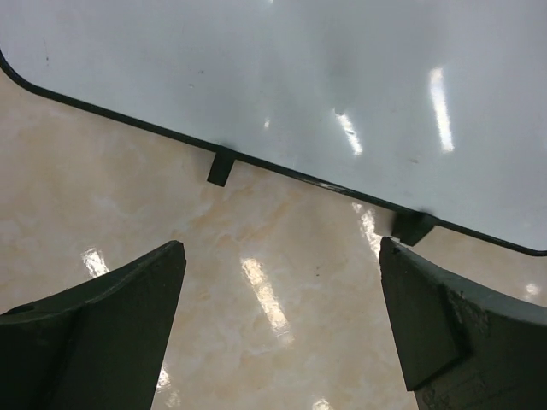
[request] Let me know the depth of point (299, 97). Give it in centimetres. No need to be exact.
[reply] That's 24 cm.
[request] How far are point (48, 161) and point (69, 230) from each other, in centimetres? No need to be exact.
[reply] Straight line: 5 cm.
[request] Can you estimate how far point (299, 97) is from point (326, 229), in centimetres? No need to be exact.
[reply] Estimated: 10 cm.
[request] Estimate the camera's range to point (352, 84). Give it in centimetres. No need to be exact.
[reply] Looks like 23 cm.
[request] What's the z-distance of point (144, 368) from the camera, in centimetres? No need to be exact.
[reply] Close to 11 cm.
